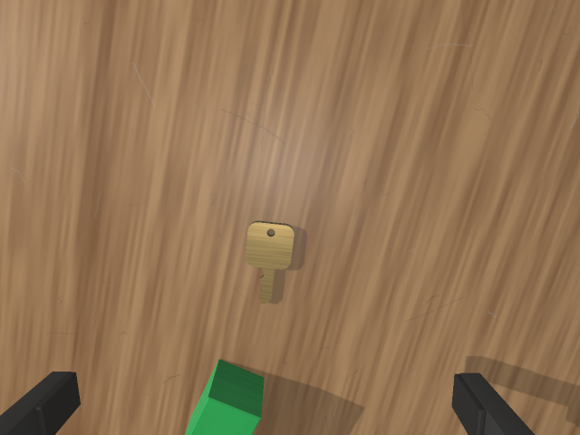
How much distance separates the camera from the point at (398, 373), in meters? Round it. 0.20
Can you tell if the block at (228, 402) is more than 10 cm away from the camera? yes
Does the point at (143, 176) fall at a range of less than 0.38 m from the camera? yes
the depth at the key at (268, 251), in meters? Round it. 0.18
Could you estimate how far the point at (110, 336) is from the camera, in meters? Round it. 0.19
